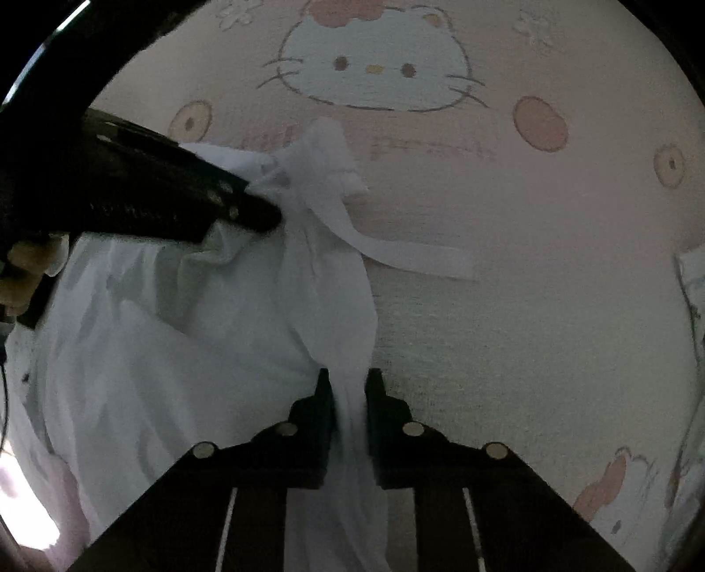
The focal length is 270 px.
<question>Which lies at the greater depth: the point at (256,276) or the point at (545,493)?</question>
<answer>the point at (256,276)</answer>
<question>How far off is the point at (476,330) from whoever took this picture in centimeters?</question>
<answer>11.9 centimetres</answer>
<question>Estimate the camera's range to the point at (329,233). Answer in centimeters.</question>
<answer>13.6 centimetres</answer>
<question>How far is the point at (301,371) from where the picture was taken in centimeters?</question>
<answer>12.3 centimetres</answer>
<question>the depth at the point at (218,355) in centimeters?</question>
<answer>12.9 centimetres</answer>
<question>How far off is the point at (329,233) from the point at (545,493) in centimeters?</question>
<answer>14.1 centimetres</answer>
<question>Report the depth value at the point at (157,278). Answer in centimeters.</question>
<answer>13.8 centimetres</answer>
